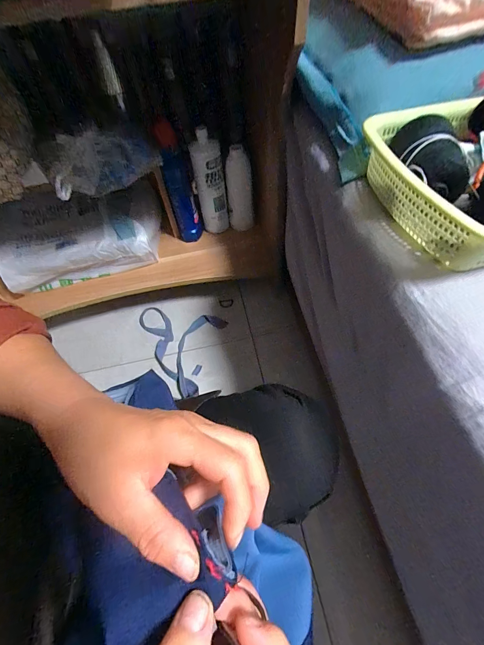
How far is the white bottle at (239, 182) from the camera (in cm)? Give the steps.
Endpoints: (235, 144), (243, 231)
Actual span ≈ 22.7 cm
Span in the image = √((243 - 235)² + (231 - 144)²) = 87 px
Focal length ≈ 280 px
Distance from the camera = focal length × actual span / span in the image = 280 × 22.7 / 87 = 73.1 cm
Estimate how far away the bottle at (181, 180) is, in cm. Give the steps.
Endpoints: (161, 119), (193, 242)
Actual span ≈ 31.5 cm
Span in the image = √((193 - 161)² + (242 - 119)²) = 127 px
Distance from the camera = focal length × actual span / span in the image = 280 × 31.5 / 127 = 69.4 cm
